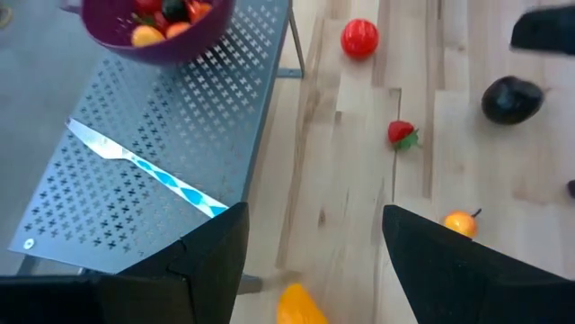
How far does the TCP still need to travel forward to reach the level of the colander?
8.7 inches
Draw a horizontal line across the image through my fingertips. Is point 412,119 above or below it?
above
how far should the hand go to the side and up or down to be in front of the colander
7.5 inches to the left, then 3.4 inches up
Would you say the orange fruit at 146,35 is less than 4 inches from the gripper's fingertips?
no
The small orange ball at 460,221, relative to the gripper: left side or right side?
right
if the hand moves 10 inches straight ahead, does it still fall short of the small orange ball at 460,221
no
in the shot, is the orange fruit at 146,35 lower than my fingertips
no
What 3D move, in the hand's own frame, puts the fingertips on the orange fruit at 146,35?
5.7 inches to the left, then 3.0 inches up, then 7.8 inches forward
